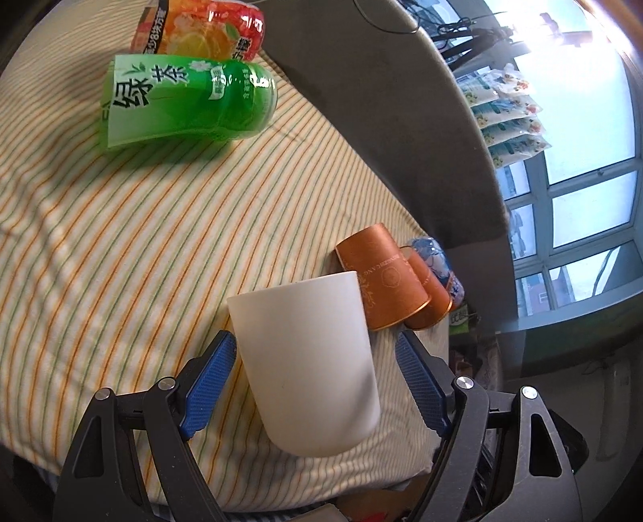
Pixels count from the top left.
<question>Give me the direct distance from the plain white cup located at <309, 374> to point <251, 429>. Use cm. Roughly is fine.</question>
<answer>8 centimetres</answer>
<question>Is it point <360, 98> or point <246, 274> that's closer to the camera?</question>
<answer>Point <246, 274>, by the look of it.</answer>
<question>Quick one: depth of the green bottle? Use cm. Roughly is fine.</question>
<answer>10 centimetres, roughly.</answer>
